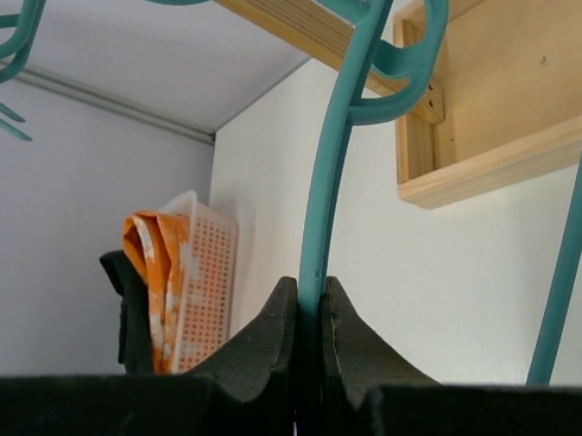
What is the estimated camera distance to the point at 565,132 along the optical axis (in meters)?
0.342

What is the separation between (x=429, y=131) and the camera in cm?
51.0

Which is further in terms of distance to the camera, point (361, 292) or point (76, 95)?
point (76, 95)

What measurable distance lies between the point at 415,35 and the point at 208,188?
66.7 centimetres

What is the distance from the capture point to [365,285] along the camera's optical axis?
55.7cm

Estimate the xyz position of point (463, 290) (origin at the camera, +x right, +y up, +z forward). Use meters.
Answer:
(0.168, -0.071, 0.441)

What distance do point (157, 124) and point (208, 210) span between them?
349mm

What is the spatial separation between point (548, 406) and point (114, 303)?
0.992 metres

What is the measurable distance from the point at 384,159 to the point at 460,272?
7.45 inches

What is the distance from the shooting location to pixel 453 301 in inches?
17.67

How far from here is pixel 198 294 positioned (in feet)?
2.519

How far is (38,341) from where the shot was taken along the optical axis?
33.53 inches

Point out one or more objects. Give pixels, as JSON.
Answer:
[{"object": "bare teal hanger", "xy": [335, 146]}]

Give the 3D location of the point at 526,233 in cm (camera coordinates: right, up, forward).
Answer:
(21.0, -1.4, 40.0)

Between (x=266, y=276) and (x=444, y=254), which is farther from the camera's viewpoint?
(x=266, y=276)

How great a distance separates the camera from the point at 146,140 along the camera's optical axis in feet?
3.449

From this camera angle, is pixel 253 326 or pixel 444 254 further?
pixel 444 254

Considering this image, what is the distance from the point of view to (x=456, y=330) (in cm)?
43.8
